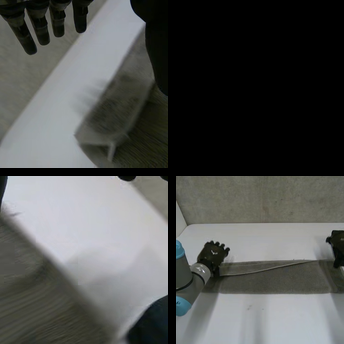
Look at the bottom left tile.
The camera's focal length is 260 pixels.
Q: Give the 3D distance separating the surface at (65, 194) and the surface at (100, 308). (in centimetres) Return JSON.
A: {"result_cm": 19.6}
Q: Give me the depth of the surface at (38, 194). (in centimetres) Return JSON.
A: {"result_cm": 35.2}
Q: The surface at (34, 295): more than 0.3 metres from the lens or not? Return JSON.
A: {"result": false}
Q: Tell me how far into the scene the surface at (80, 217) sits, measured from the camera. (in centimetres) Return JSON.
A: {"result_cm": 37.9}
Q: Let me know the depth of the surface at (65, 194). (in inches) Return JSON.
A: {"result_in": 15.7}
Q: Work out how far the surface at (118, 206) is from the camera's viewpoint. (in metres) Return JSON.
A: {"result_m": 0.489}
